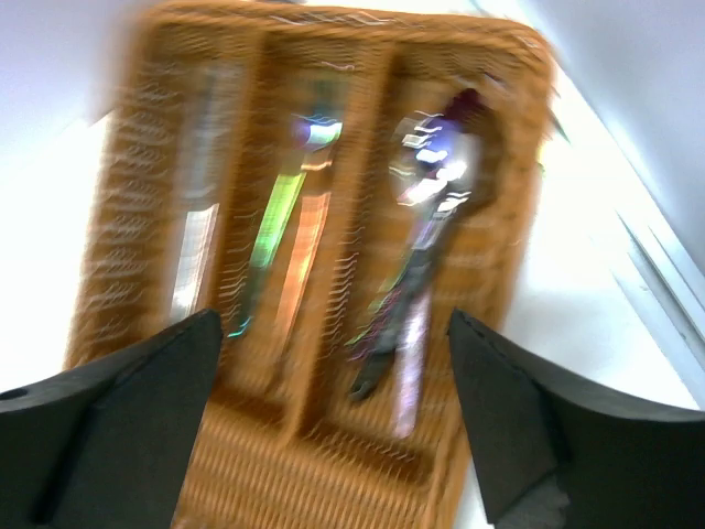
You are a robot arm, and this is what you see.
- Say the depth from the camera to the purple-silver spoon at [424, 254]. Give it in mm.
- 282 millimeters.
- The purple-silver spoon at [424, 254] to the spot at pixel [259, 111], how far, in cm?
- 15.4 centimeters.
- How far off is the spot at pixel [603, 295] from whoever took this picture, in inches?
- 10.9 inches.
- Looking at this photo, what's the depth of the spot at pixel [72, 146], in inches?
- 15.6 inches.
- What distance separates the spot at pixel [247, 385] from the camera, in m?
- 0.338 meters.
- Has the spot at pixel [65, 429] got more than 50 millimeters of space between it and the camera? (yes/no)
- Yes.
